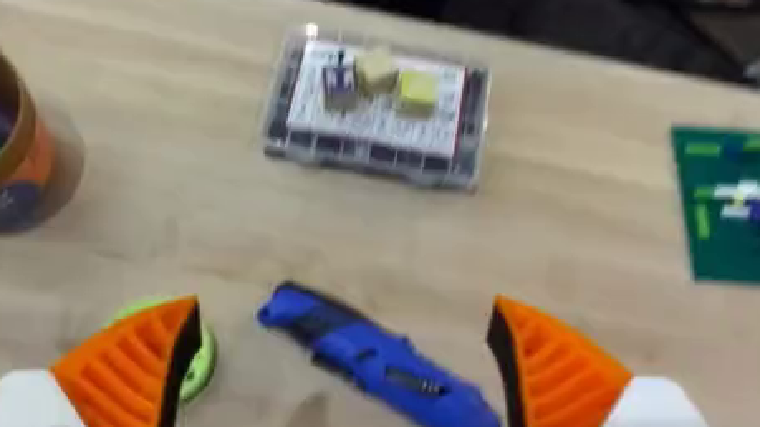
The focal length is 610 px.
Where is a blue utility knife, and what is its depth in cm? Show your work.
Position in the image: (384, 368)
Opposite edges: (368, 393), (403, 336)
Span in pixels = sqrt((403 - 368)^2 + (393 - 336)^2) = 67 px
Actual span ≈ 5.2 cm
Distance from the camera = focal length * actual span / span in pixels = 610 * 5.2 / 67 = 47.3 cm
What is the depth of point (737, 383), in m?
0.501
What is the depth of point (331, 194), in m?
0.540
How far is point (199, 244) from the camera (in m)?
0.519
